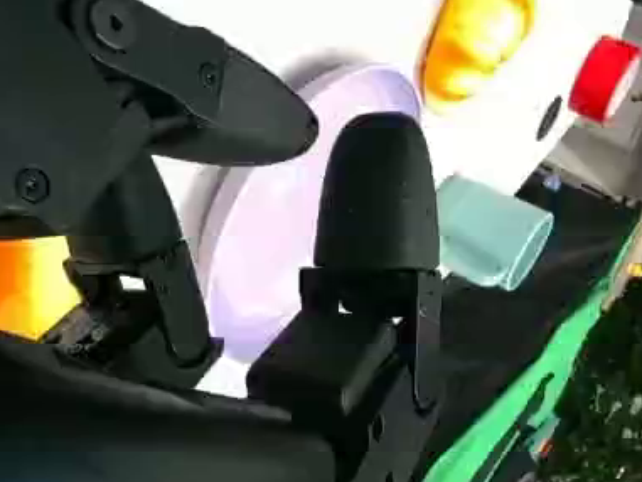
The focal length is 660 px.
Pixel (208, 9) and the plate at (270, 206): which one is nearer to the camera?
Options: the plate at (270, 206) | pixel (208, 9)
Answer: pixel (208, 9)
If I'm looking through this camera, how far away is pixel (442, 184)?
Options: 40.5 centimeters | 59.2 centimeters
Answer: 59.2 centimeters
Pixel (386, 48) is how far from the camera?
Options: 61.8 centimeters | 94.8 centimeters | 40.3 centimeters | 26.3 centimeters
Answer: 40.3 centimeters
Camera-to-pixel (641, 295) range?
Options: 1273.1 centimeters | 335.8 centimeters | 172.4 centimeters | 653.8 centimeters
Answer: 335.8 centimeters
